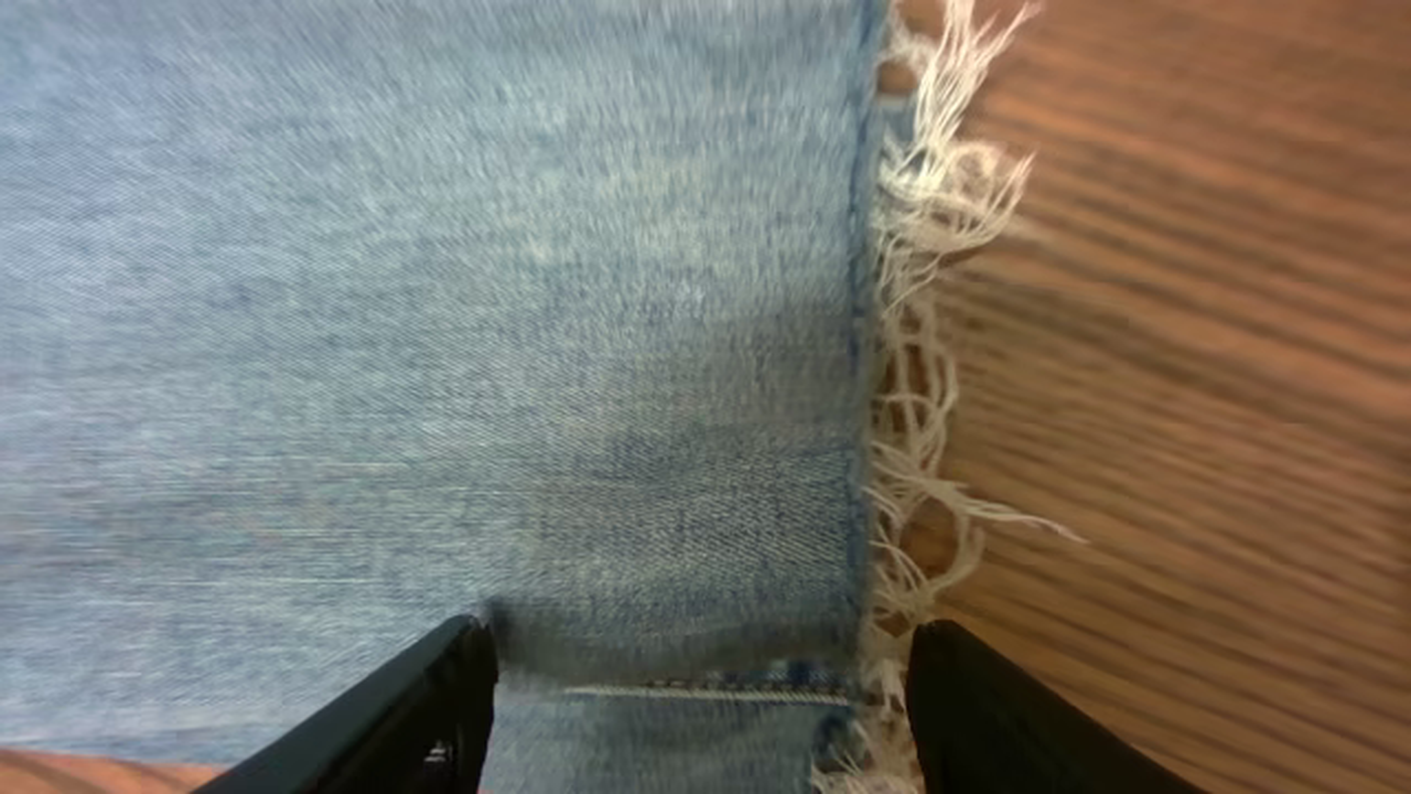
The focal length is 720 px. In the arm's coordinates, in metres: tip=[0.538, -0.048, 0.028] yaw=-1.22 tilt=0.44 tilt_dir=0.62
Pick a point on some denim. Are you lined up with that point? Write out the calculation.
Denim: pixel (437, 298)
Spot straight below the gripper: (717, 600)
Gap right in the image ≈ -0.050 m
Gap up in the image ≈ 0.051 m
Image right, in the arm's axes = (cos(yaw), sin(yaw)) = (cos(-1.22), sin(-1.22)) = (0.344, -0.939)
Image up, in the arm's axes = (-sin(yaw), cos(yaw)) = (0.939, 0.344)
Move = gap right × image right + gap up × image up = -0.050 × (0.344, -0.939) + 0.051 × (0.939, 0.344) = (0.031, 0.064) m
Target = tip + move = (0.538, -0.048) + (0.031, 0.064) = (0.569, 0.016) m
Distance to move = √(0.031² + 0.064²) = 0.071 m
Lined up (within 0.02 m)? 0.071 ≥ 0.02, so no
